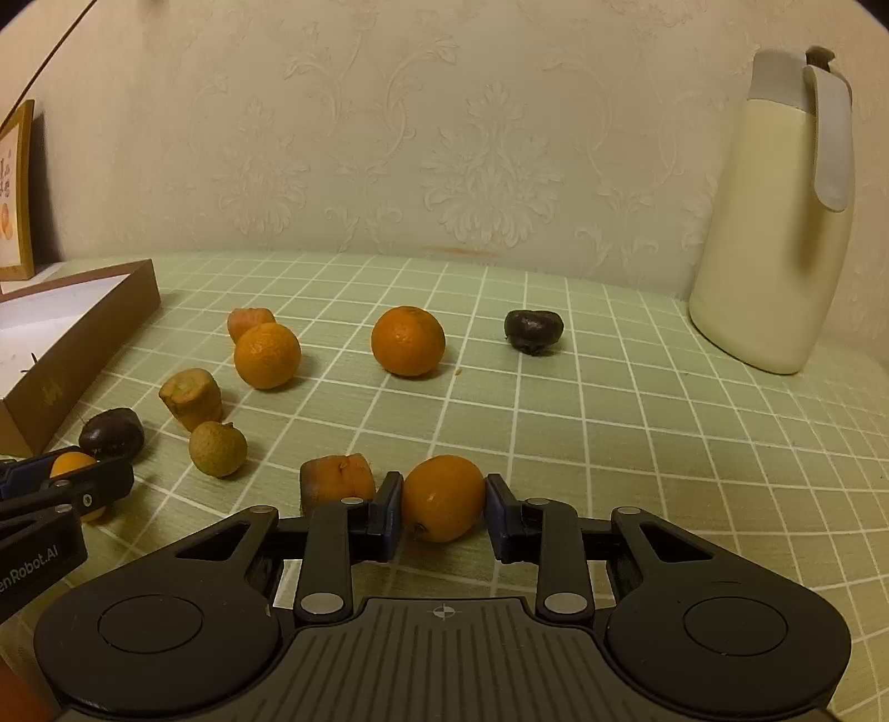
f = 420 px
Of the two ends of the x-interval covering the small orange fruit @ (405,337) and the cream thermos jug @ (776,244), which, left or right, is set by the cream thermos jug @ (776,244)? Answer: Right
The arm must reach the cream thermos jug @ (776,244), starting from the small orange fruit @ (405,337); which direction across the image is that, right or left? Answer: Right
